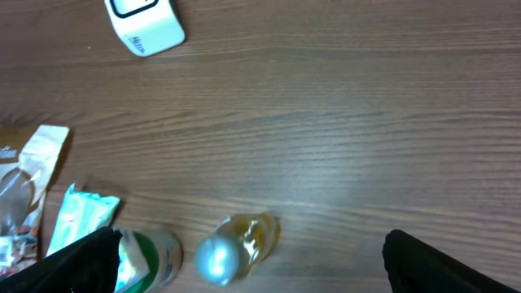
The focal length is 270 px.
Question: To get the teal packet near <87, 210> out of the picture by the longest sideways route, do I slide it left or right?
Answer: Right.

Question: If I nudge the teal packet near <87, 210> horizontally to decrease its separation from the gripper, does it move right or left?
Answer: Right.

